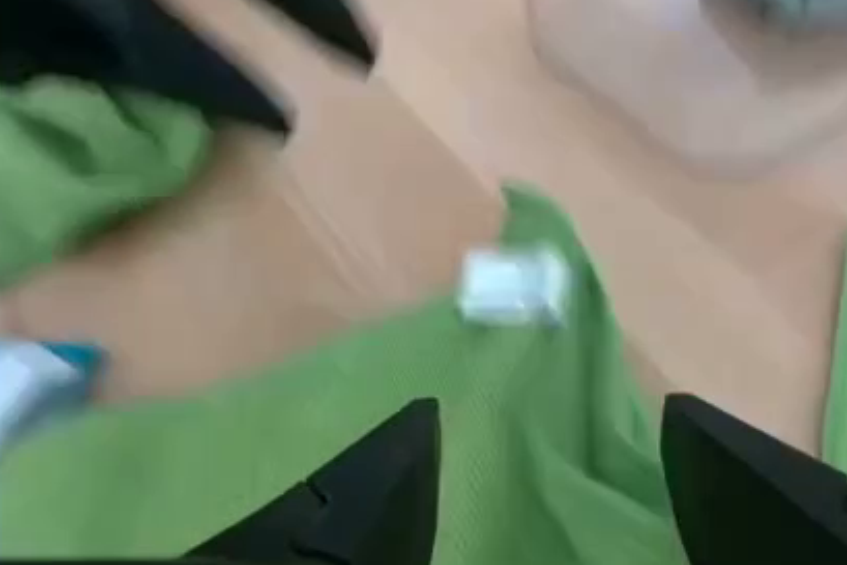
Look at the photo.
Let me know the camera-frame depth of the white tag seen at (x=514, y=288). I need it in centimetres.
22 centimetres
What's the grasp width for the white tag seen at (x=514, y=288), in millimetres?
38 millimetres
